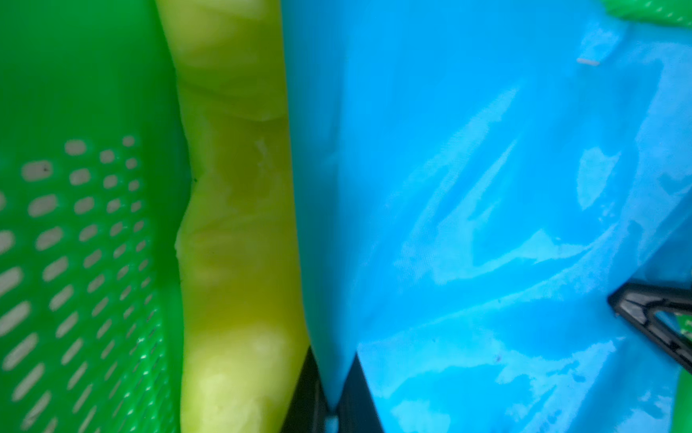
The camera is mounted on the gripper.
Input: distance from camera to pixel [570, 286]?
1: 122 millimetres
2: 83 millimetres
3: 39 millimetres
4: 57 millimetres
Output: 1
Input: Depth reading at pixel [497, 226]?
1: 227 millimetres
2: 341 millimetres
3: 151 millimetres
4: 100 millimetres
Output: 4
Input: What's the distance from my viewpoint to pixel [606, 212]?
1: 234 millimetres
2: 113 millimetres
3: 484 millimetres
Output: 2
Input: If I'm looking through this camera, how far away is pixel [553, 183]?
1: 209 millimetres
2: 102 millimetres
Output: 2
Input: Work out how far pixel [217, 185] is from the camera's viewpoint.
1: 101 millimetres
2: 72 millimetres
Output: 1
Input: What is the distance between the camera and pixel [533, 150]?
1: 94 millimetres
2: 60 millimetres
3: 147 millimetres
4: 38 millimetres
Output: 1
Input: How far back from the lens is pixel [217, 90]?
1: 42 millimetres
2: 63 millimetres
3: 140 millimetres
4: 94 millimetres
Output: 4
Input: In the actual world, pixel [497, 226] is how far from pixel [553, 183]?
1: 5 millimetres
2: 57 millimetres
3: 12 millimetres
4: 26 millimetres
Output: 4
